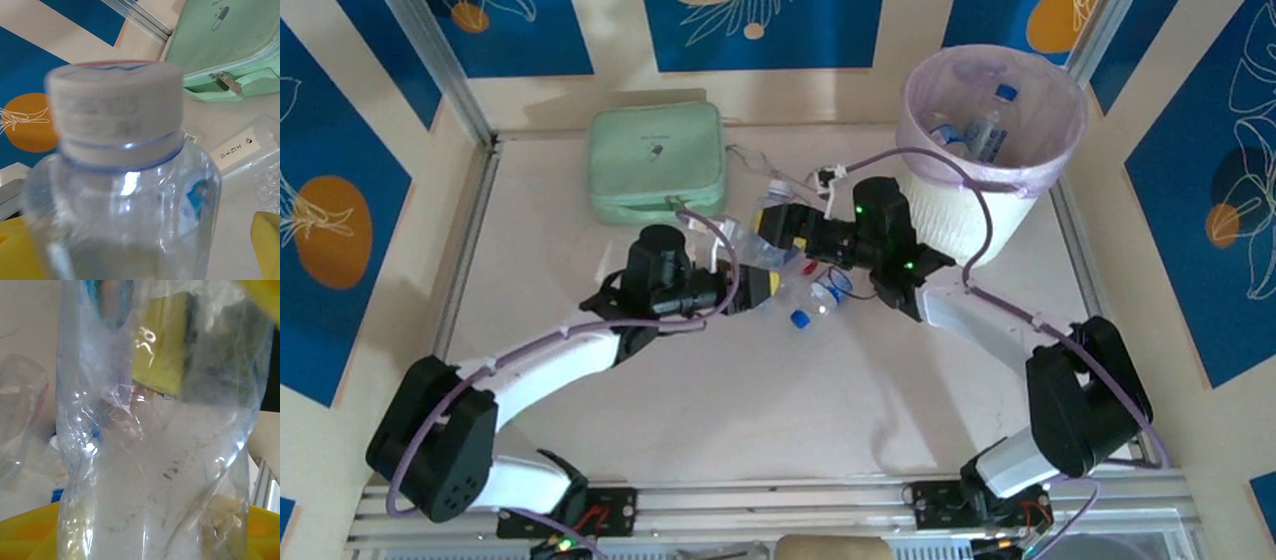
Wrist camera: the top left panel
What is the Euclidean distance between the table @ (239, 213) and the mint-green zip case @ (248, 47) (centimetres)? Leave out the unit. 21
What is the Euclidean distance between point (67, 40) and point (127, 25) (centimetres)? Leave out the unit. 19
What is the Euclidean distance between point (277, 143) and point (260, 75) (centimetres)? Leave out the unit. 10
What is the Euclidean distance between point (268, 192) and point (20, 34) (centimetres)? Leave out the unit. 64
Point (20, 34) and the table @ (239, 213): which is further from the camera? point (20, 34)
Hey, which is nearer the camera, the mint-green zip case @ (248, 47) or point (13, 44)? mint-green zip case @ (248, 47)
